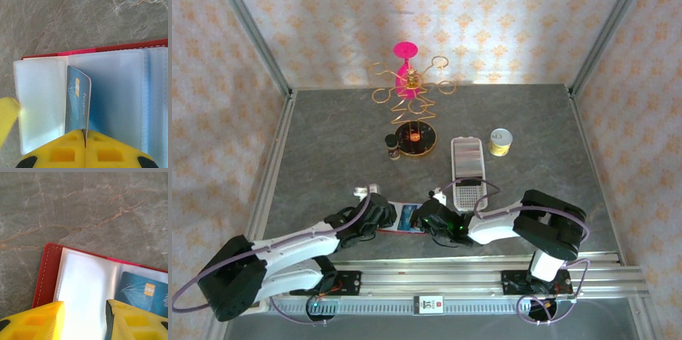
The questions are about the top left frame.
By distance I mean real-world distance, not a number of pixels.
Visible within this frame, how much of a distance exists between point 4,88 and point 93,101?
18.0cm

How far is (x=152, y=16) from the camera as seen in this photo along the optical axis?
82 millimetres

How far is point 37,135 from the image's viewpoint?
0.144 m

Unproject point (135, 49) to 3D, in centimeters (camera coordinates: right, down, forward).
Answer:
(2.7, -1.8, 8.4)

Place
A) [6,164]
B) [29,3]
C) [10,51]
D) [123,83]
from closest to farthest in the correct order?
[123,83] → [29,3] → [10,51] → [6,164]

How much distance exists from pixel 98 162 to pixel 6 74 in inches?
8.30

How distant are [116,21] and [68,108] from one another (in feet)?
0.229

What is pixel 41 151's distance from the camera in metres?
0.069

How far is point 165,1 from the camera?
77 millimetres

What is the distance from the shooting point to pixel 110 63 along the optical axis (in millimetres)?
95

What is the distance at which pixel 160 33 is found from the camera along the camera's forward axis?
0.080 metres

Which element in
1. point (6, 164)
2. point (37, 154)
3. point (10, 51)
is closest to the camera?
point (37, 154)

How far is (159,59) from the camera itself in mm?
76

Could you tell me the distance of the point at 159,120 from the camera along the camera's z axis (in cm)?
7.8

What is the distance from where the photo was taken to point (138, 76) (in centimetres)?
8.2

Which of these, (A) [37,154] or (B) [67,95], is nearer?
(A) [37,154]

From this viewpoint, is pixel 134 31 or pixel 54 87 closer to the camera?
pixel 134 31

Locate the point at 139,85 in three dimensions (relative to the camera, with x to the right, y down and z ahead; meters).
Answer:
(0.028, 0.001, 0.081)

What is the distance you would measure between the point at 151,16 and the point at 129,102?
46 mm

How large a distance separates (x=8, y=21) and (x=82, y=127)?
7.80 inches

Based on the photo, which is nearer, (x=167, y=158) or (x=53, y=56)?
(x=167, y=158)

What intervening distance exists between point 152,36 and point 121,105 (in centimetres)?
4.0

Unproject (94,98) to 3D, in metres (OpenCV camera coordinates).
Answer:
(0.007, 0.010, 0.108)
